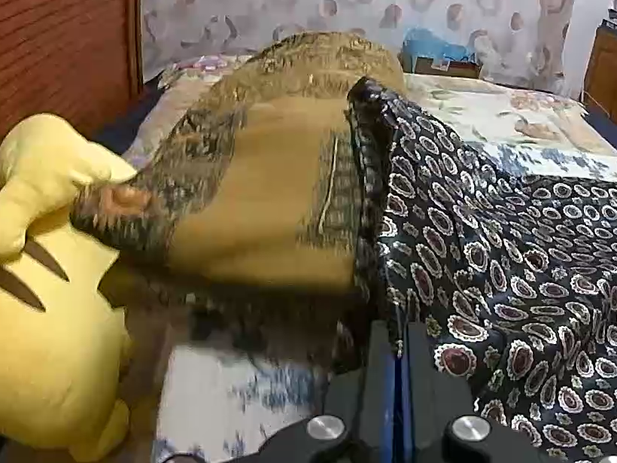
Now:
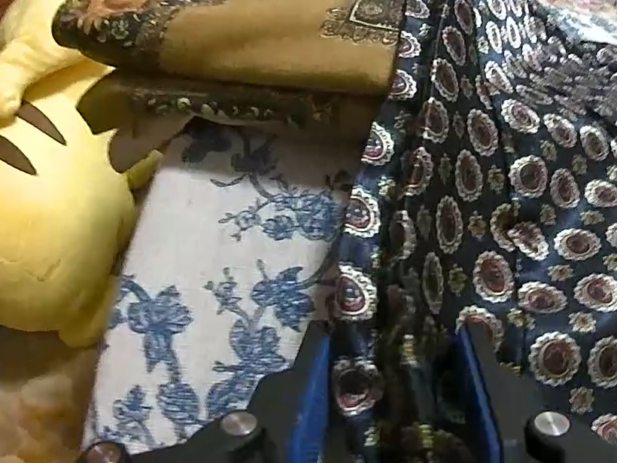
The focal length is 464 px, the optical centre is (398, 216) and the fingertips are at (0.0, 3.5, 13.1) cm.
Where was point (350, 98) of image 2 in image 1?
[322, 300]
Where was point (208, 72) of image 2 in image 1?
[208, 276]
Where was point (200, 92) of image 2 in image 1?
[203, 289]
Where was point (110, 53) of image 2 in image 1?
[122, 250]
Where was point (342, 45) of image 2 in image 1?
[314, 255]
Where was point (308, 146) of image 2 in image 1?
[292, 328]
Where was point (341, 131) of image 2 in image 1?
[317, 321]
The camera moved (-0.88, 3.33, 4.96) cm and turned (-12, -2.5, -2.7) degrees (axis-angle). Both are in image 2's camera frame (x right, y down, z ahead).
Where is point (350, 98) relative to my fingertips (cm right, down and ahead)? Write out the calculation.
In image 1: (322, 300)
Lens distortion: small
Corrected for the turn = (322, 300) rotated by (12, 2.5, 2.7) degrees = (342, 199)
Disparity in y = 199 - 98 = 101 px
Pixels from centre = 199 - 216 = -17 px
Depth = (focal length · move down - pixels from centre · move ahead) / disparity = (464 · 3.33 - (-17) · 4.96) / 101 = (1545.12 - (-84.32)) / 101 = 1629.44 / 101 = 16.1 cm
Right of the camera = (x - centre x) · depth / focal length = (350 - 398) · 16.1 / 464 = -1.7 cm
Down from the camera = (y - centre y) · depth / focal length = (98 - 216) · 16.1 / 464 = -4.1 cm
Offset = (right, down, depth) - fingertips = (-1.7, -4.1, 16.1) - (0.0, 3.5, 13.1) = (-1.7, -7.6, 3.0) cm
Between the fingers? no
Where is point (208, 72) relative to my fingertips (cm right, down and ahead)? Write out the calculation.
In image 1: (208, 276)
Lens distortion: too large to triangulate
Estimated depth ≈ 15.1 cm
Right of the camera ≈ -6.8 cm
Down from the camera ≈ -5.2 cm
Offset = (right, down, depth) - fingertips = (-6.8, -5.2, 15.1) - (0.0, 3.5, 13.1) = (-6.8, -8.7, 2.0) cm
Between the fingers? no
